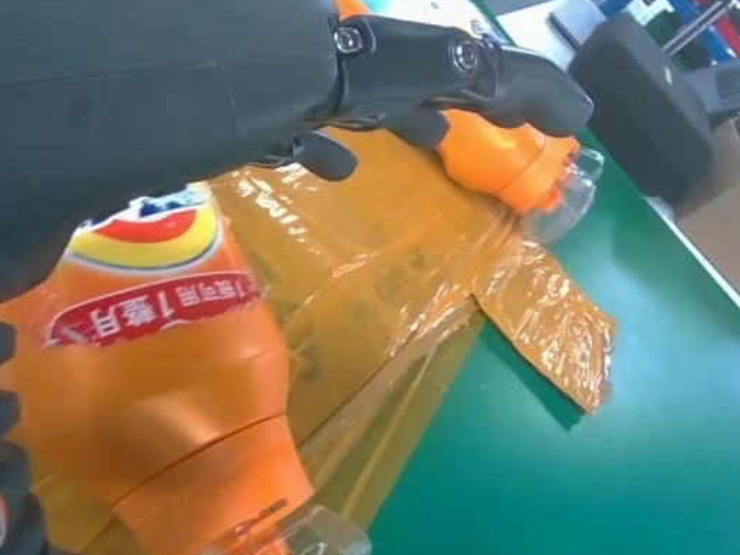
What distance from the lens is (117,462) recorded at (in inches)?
7.01

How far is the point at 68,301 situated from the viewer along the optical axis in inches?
7.20

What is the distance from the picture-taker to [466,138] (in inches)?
17.84

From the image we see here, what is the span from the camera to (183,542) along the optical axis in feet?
0.58

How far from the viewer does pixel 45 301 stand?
0.18 metres

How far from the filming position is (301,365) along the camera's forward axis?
0.968 ft

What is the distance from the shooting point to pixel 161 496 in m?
0.18

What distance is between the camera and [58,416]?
178mm
